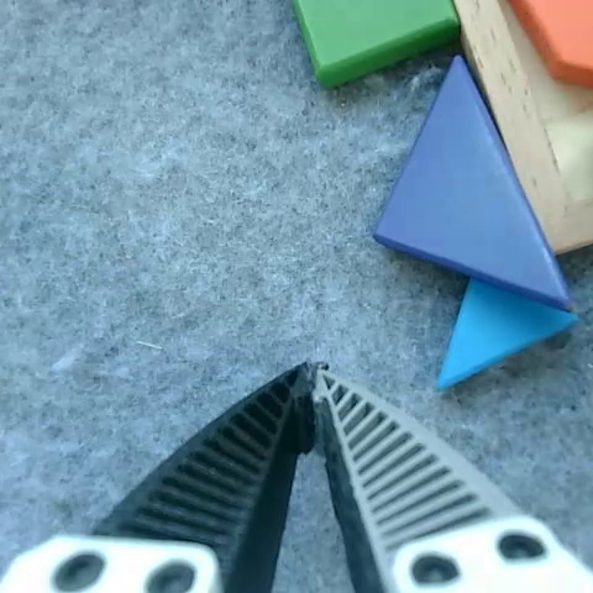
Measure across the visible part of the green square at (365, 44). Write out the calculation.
Physical span ≈ 3.7 cm
Opposite edges: (307, 44), (457, 44)
Span in the image = 457 - 307 = 150 px
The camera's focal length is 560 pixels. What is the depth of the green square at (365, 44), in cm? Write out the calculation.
Depth = focal length · physical span / span in the image = 560 · 3.7 / 150 = 13.8 cm
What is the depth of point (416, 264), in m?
0.14
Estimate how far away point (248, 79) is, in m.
0.15
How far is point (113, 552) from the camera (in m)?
0.07
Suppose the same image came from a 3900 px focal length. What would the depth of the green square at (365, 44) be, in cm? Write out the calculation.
Depth = focal length · physical span / span in the image = 3900 · 3.7 / 150 = 96.2 cm
